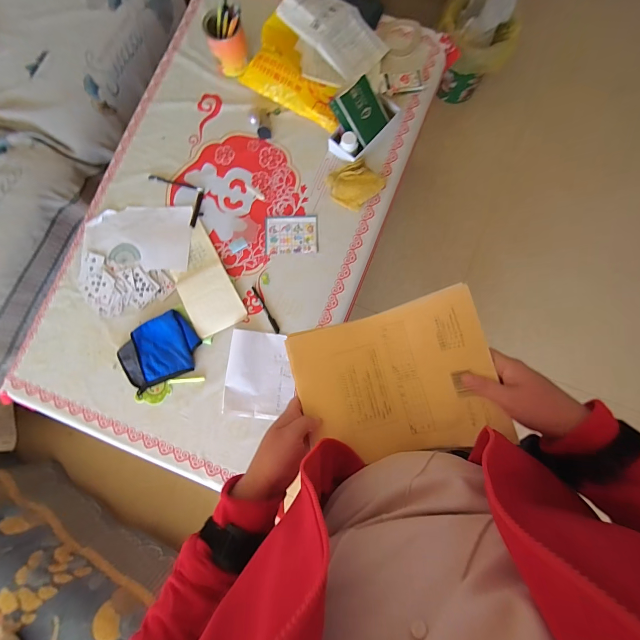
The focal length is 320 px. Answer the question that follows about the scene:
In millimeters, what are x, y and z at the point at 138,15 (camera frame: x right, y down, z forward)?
(-596, -999, 1051)

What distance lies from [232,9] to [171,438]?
1045mm

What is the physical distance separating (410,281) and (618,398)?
1.138m

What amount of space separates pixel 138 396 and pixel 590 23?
2179 mm

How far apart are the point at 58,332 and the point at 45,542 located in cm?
64.2

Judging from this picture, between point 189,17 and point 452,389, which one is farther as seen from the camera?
point 189,17

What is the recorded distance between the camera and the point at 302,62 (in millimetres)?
811

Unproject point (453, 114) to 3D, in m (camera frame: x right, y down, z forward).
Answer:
(0.537, -0.829, 1.293)

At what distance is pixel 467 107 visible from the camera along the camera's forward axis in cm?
126.7

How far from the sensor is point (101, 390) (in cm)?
79.4

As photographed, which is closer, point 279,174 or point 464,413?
point 464,413

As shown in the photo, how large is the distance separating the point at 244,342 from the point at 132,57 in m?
1.061

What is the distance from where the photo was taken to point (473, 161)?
49.59 inches

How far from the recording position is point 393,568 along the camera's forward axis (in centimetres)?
22.2

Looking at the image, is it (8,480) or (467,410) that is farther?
(8,480)

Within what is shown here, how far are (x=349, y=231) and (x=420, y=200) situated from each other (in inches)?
26.88

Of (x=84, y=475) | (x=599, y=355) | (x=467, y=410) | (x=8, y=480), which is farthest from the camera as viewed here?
(x=599, y=355)

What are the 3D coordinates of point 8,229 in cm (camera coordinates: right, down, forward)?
(-95.2, -27.6, 97.9)

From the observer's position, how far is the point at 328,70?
82.2 cm

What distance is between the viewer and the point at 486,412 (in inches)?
14.40

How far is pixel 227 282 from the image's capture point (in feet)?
2.656

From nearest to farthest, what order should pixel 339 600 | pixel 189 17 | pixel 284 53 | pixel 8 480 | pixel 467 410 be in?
pixel 339 600, pixel 467 410, pixel 284 53, pixel 189 17, pixel 8 480

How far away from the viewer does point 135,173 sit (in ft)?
2.819
